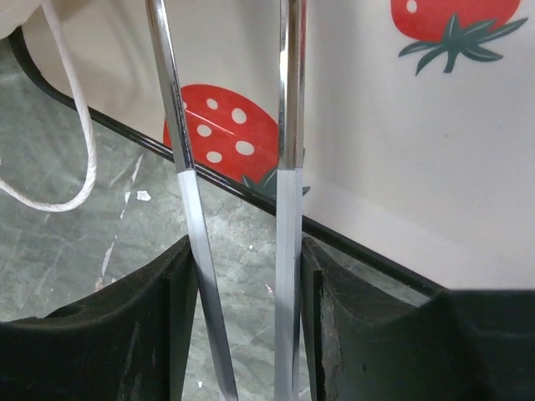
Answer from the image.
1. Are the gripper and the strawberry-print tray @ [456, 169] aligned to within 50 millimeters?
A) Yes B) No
B
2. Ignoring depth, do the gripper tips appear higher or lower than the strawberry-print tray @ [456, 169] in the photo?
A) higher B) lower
B
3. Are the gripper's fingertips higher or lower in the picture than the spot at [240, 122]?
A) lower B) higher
A
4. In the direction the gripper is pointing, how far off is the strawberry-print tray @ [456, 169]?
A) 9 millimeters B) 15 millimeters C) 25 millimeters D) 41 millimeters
C
